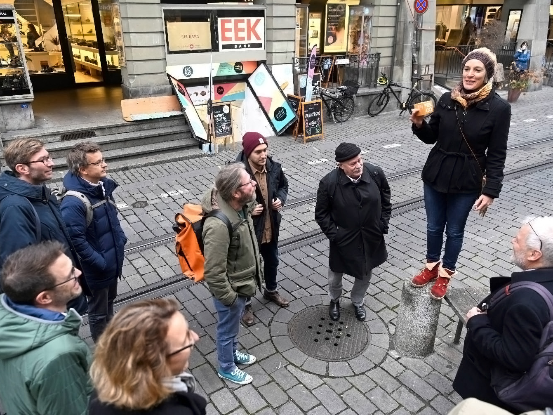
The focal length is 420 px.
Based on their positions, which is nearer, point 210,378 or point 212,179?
point 210,378

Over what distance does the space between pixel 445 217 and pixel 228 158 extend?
621 centimetres

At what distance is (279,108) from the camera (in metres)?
11.5

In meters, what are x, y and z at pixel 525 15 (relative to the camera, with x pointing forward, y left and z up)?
(17.77, -10.39, 8.00)

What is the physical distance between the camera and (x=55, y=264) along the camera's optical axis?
2.16m

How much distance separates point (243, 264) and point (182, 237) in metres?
0.55

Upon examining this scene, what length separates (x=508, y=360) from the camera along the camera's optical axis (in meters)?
2.38

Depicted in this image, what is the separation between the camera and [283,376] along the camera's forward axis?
3829 millimetres

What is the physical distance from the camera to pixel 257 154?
413cm

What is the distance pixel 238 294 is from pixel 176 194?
456cm

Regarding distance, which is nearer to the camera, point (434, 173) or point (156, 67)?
point (434, 173)

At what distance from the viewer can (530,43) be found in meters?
17.8

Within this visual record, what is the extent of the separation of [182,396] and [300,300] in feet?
10.6

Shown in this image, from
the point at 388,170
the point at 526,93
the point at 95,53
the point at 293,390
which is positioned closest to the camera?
the point at 293,390

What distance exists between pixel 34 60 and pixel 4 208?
488 inches

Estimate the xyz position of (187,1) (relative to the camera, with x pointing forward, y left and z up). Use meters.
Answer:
(12.98, 2.77, 6.40)

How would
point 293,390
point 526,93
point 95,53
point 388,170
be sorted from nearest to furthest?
1. point 293,390
2. point 388,170
3. point 95,53
4. point 526,93

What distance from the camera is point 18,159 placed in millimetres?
3149

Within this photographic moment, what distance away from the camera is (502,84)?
59.6 feet

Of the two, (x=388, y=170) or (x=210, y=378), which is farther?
(x=388, y=170)

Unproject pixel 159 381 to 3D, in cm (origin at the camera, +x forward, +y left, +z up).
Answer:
(161, 45, -67)

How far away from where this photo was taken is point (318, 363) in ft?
13.1

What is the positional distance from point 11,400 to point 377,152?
9.21m
